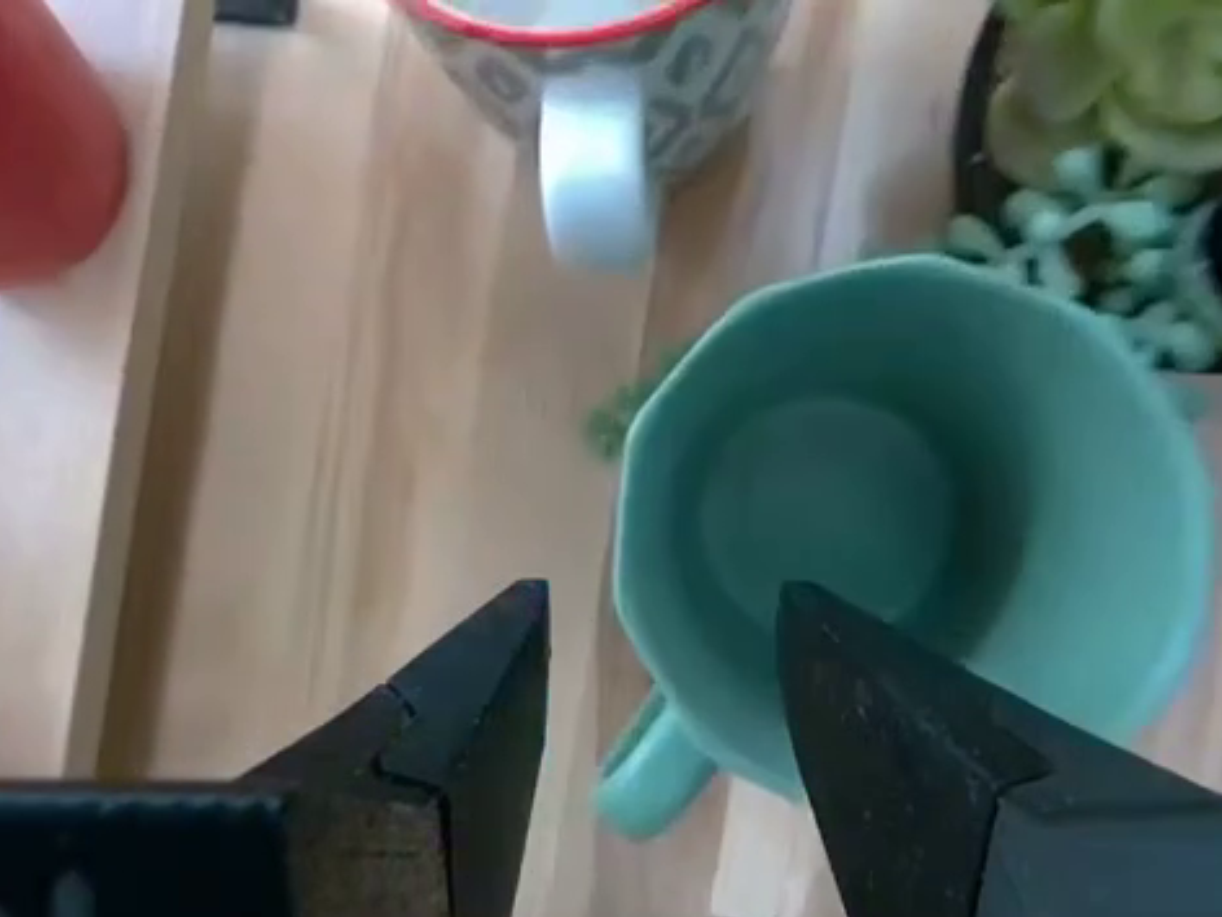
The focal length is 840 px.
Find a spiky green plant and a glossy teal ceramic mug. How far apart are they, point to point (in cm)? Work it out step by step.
Spiky green plant: pixel (1215, 130), depth ≈ 13.9 cm
Glossy teal ceramic mug: pixel (920, 519), depth ≈ 21.4 cm
Offset across the image ≈ 7.2 cm
Depth offset = 21.4 - 13.9 = 7.5 cm
Straight-line distance = sqrt(offset across the image^2 + depth offset^2) = sqrt(7.2^2 + 7.5^2) = 10.4 cm
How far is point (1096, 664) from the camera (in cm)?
13.2
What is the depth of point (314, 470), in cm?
24.2
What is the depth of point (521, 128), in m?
0.160
